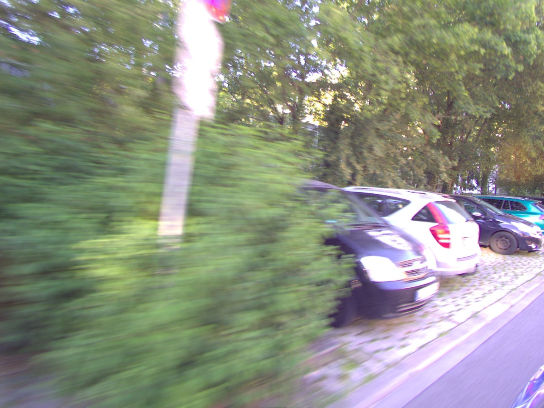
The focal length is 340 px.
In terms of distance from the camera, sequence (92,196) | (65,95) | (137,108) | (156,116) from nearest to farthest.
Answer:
1. (92,196)
2. (65,95)
3. (137,108)
4. (156,116)

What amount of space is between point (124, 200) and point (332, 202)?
7.27 feet

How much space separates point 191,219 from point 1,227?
149 cm

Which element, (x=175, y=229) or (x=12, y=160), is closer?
(x=175, y=229)

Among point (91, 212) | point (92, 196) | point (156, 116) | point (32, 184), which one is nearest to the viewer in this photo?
point (92, 196)

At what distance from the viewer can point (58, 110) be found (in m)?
3.79

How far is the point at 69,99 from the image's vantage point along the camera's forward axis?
13.1 feet

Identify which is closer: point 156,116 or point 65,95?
point 65,95

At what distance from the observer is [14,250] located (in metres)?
2.42

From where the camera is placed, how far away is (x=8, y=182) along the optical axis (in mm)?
3543

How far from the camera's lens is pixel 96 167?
11.8 ft

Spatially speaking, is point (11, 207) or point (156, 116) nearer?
point (11, 207)

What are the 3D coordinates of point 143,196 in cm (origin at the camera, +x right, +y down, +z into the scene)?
(-93, -6, 249)

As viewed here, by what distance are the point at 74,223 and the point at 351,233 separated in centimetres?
256

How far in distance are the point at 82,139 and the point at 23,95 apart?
73cm

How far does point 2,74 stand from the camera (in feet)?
10.5

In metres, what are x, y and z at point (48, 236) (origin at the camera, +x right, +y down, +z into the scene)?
(-1.60, 0.22, 2.46)

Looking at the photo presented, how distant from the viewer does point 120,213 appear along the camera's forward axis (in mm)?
2632

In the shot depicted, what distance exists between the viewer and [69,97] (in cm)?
397

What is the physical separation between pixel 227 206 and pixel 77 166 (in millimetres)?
2865

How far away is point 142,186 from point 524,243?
384 inches

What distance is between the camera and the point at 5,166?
3.41 m

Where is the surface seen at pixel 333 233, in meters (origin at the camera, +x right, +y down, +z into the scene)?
(0.67, 0.31, 3.67)
